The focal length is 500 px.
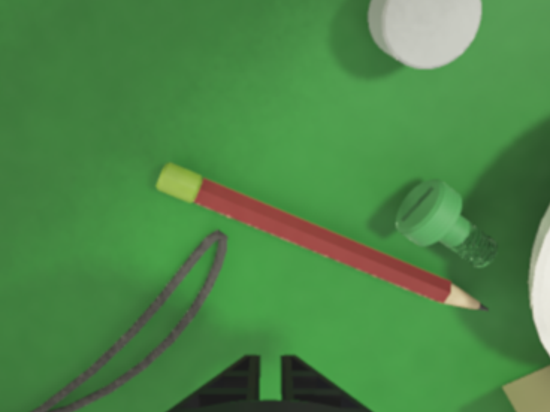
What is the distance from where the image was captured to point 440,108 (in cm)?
16.9

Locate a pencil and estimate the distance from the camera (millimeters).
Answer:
(310, 236), 178 millimeters

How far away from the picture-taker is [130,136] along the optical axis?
0.564 ft

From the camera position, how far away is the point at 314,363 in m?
0.215

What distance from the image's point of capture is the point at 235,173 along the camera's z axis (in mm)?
178

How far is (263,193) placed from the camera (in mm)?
182

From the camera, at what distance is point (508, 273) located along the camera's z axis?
198mm

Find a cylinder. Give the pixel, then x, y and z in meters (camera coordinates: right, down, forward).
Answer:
(425, 14), at (0.041, -0.053, 0.136)

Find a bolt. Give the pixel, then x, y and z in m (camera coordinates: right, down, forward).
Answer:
(440, 218), at (0.054, 0.004, 0.162)

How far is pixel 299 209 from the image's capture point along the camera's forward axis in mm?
185

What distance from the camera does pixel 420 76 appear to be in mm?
165
